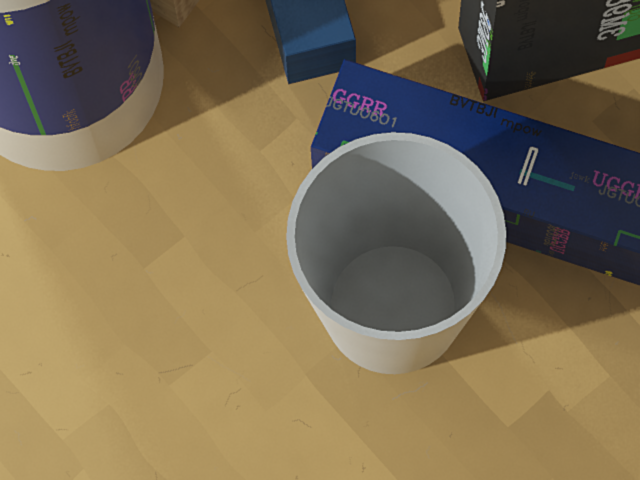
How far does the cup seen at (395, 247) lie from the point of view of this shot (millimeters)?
839
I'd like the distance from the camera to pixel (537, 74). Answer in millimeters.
852
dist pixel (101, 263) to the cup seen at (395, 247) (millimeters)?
122
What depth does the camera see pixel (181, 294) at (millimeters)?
839
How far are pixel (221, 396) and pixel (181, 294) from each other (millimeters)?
47
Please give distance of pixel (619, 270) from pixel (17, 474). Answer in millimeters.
257
